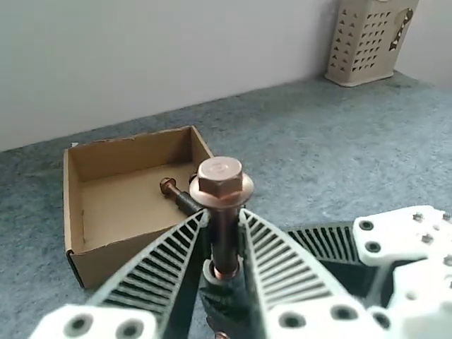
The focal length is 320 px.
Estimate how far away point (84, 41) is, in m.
0.407
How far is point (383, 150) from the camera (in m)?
0.457
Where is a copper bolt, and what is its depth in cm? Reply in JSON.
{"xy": [224, 179], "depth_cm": 9.7}
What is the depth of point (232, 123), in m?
0.505
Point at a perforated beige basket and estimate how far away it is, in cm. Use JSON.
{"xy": [367, 39], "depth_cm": 53.0}
